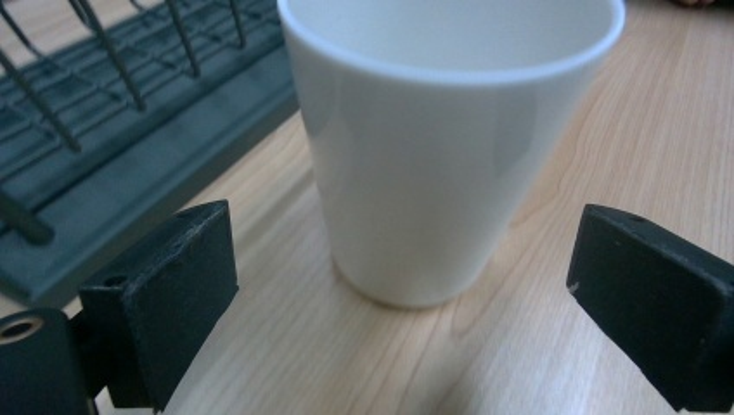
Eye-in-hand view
<question>How far does the white cup at <442, 147> lie from the point of view of this shot?</question>
<answer>2.9 inches.</answer>
<question>How far does the point at <229, 31> lie from the point of view of this shot?</question>
<answer>7.8 inches.</answer>
<question>How far does the point at <326, 47> lie from the point of view of this shot?</question>
<answer>2.6 inches.</answer>
<question>How far does the point at <263, 286> lie from the point of view of this shot?</question>
<answer>5.9 inches.</answer>
